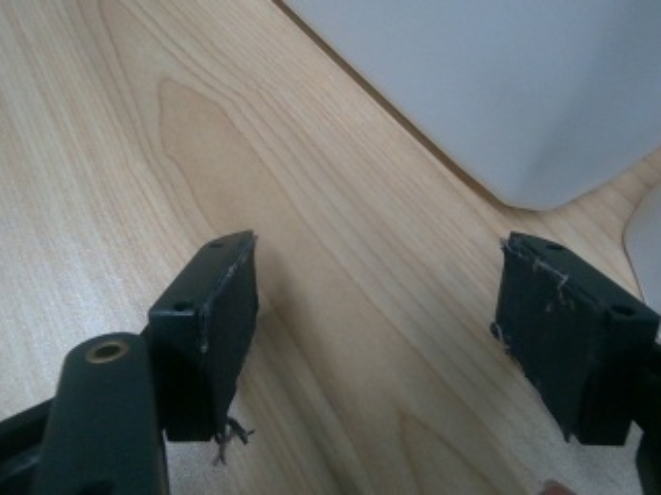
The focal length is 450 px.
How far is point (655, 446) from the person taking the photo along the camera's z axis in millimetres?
62

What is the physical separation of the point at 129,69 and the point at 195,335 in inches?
4.87

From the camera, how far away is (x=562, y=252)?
0.08 m

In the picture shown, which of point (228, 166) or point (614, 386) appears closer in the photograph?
point (614, 386)

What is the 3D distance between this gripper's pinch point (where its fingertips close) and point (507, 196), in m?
0.04

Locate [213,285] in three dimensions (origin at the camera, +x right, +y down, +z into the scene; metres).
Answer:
(-0.019, 0.006, 0.072)

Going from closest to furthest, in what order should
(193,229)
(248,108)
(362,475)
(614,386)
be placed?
(614,386) < (362,475) < (193,229) < (248,108)

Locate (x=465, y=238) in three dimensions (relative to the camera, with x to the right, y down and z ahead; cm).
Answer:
(3.6, -0.2, 11.9)

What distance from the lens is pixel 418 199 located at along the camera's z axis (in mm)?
126

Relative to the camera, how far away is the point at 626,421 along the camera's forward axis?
69 millimetres

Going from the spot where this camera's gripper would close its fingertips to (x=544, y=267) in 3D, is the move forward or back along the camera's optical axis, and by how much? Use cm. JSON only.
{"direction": "back", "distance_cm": 3.5}

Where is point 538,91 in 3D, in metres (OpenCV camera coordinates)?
(0.042, -0.032, 0.090)

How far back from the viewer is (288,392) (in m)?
0.10

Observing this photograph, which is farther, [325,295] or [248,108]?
[248,108]

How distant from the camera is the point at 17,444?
2.38 inches

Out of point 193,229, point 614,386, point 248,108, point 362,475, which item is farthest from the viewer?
point 248,108

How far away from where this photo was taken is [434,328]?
0.351 feet

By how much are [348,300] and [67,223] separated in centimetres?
7.9

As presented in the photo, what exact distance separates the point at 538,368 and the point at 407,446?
0.03m

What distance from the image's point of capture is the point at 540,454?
93 mm

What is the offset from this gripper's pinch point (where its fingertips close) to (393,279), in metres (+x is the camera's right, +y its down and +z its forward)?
(0.006, 0.000, 0.001)

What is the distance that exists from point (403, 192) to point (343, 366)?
52 millimetres

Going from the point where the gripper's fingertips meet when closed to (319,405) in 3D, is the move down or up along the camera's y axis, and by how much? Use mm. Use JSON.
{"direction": "down", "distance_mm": 26}

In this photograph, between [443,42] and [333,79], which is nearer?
[443,42]

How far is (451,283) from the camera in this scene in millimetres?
113

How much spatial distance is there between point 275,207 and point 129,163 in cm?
4.7

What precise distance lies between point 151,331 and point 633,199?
0.13m
